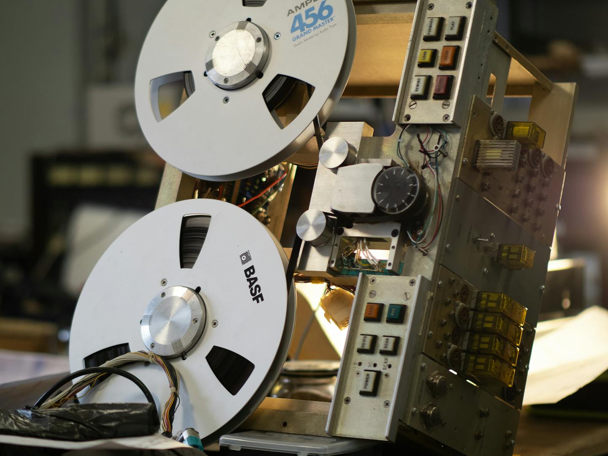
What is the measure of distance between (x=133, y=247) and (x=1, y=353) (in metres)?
0.84

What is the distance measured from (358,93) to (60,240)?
280 cm

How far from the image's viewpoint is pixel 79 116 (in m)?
5.85

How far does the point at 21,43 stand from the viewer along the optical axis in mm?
5923

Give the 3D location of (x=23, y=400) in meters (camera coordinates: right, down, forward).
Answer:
(-0.45, 0.27, 1.51)

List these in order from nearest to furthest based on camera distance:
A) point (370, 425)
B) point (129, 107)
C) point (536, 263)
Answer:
point (370, 425), point (536, 263), point (129, 107)

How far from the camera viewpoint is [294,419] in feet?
4.19

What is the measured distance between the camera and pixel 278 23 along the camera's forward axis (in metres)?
1.38

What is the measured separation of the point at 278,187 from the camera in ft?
5.15

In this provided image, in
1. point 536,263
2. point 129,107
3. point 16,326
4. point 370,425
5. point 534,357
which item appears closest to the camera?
point 370,425

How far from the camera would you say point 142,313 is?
1395mm

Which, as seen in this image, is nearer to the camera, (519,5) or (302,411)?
(302,411)

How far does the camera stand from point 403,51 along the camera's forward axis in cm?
153

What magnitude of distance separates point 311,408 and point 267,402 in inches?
3.0

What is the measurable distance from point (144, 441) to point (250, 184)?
24.2 inches

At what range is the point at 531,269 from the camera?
144 cm

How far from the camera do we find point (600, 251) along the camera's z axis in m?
3.00

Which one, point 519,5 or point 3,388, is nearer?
point 3,388

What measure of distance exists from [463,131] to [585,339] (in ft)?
3.10

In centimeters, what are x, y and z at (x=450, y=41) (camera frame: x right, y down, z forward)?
(20, -25, 126)

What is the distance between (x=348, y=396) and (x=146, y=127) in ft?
1.82

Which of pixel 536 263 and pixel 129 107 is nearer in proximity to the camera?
pixel 536 263

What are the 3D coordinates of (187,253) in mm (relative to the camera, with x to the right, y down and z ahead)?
(-174, 38, 1414)
